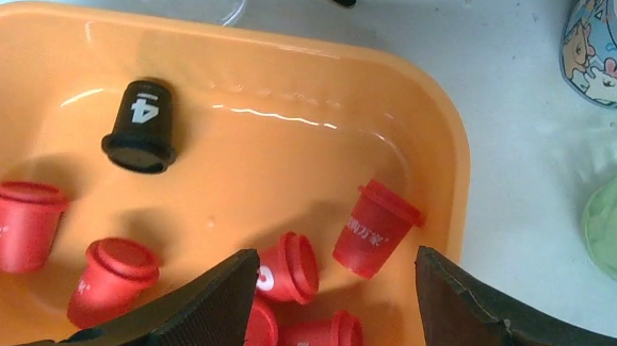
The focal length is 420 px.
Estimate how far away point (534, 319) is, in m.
0.083
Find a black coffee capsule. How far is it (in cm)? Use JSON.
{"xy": [137, 144], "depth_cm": 20.7}
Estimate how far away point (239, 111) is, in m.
0.239
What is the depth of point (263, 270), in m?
0.200
